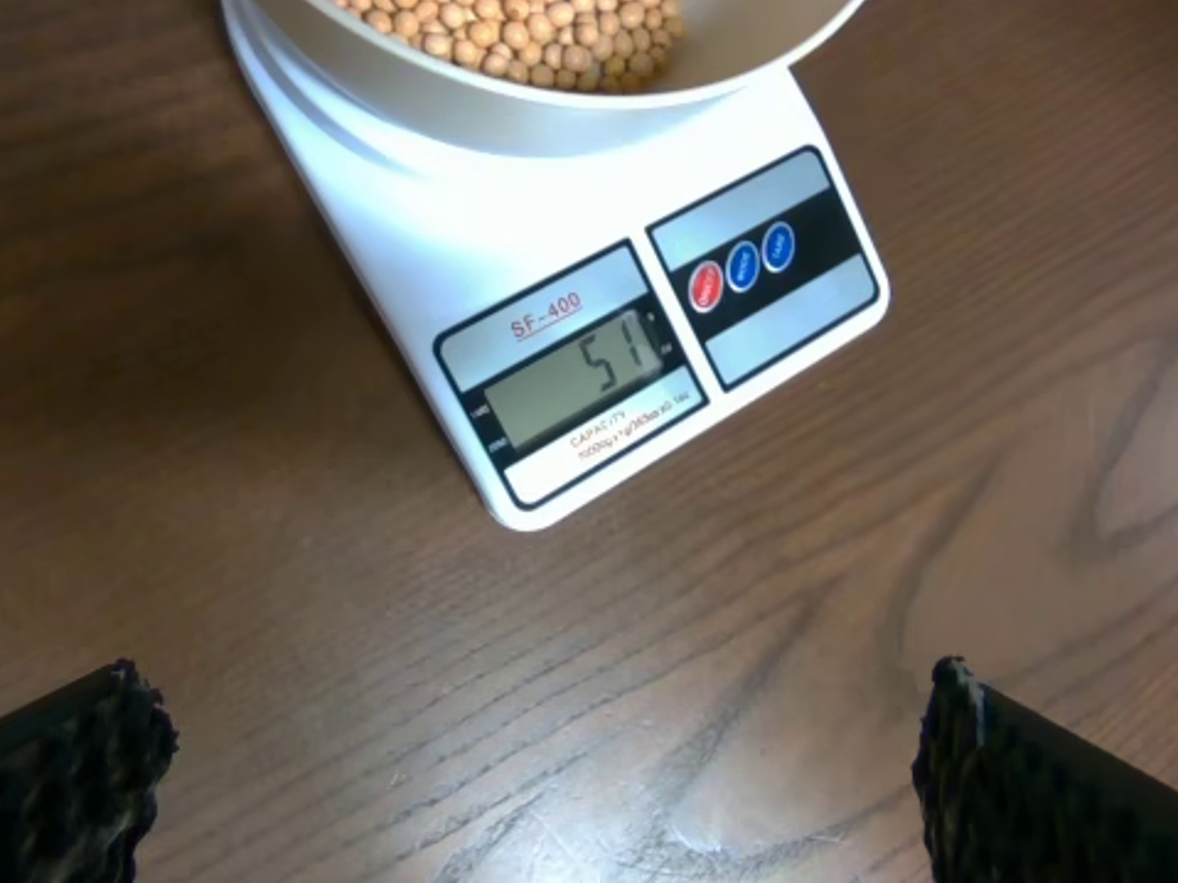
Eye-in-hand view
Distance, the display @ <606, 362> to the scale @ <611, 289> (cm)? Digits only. 2.2
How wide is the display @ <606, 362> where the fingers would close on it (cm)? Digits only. 1.9
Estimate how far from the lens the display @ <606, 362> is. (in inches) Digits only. 9.1
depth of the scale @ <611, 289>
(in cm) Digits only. 23.2
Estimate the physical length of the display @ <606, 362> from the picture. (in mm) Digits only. 51
